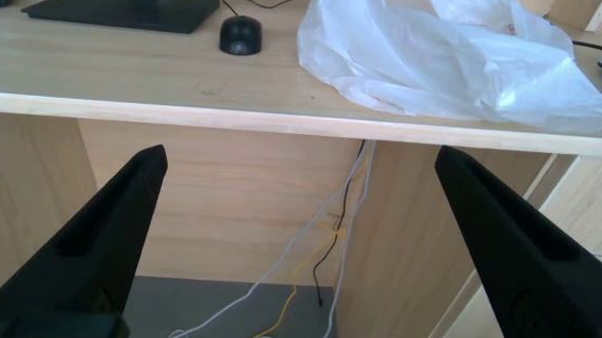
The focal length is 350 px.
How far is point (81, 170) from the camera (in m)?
0.873
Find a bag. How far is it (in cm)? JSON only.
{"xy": [429, 47], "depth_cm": 25.9}
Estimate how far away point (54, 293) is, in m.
0.067
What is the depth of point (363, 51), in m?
0.311
